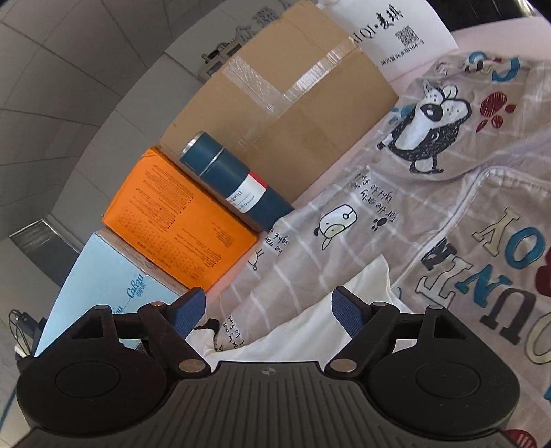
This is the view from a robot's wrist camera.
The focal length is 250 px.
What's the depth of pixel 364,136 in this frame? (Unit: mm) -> Its depth is about 447 millimetres.
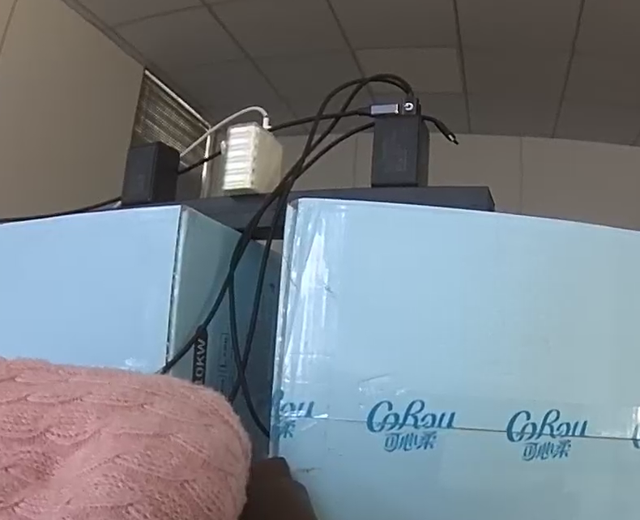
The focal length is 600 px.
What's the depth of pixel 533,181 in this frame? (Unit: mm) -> Its depth is about 4006 millimetres.
